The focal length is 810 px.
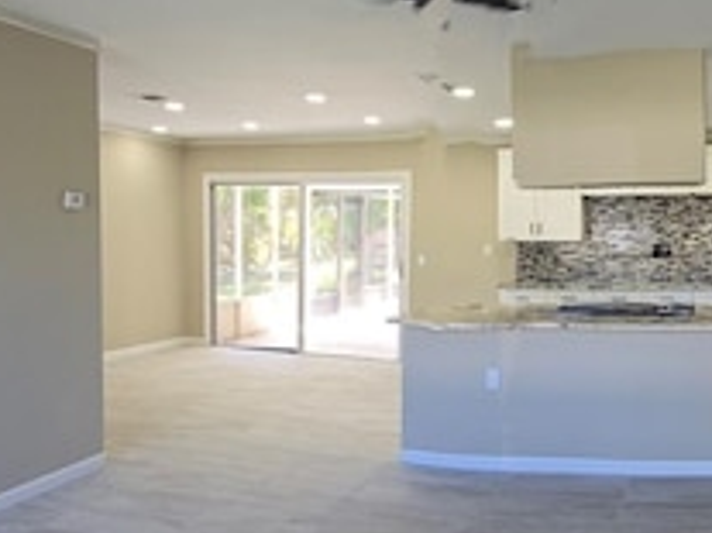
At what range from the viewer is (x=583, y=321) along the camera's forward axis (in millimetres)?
4442

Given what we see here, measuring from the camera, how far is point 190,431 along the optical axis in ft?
19.6

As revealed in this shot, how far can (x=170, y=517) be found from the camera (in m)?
4.18

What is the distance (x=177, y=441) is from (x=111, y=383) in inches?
95.7

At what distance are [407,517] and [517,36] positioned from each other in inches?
96.0

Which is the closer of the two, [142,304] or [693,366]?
[693,366]

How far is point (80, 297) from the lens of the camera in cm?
501

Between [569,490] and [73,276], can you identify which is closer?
[569,490]

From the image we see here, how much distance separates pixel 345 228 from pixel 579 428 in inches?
222

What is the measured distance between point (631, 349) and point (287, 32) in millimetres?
2409

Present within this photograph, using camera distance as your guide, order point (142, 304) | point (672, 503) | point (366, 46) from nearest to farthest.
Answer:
point (672, 503), point (366, 46), point (142, 304)

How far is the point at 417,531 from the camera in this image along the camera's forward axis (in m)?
3.69

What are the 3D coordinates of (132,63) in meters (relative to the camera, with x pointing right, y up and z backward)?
(-1.17, 1.17, -5.53)

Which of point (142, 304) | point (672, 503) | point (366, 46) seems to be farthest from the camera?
point (142, 304)

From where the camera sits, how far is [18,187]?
4648 mm

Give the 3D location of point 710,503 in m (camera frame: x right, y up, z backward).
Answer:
(1.74, -1.18, -3.65)

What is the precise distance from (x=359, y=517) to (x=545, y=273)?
14.1 ft

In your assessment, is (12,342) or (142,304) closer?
(12,342)

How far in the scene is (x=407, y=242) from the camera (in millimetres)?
8379

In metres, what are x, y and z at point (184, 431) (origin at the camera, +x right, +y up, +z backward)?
(-1.03, -1.12, -5.98)

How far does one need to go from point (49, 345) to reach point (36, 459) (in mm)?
574

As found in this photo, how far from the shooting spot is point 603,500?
12.7 ft

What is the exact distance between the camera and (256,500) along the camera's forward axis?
4332 millimetres
